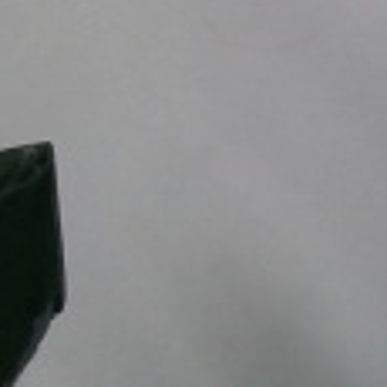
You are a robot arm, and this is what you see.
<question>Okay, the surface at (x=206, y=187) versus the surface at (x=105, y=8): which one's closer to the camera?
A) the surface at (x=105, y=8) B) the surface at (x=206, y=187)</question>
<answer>B</answer>
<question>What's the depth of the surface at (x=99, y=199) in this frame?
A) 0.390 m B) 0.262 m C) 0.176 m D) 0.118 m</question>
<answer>C</answer>
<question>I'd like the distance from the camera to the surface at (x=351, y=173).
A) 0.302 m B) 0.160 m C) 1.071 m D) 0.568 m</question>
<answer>B</answer>
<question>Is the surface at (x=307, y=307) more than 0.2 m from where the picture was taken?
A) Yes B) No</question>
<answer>B</answer>
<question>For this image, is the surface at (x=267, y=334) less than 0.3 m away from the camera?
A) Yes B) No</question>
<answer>A</answer>
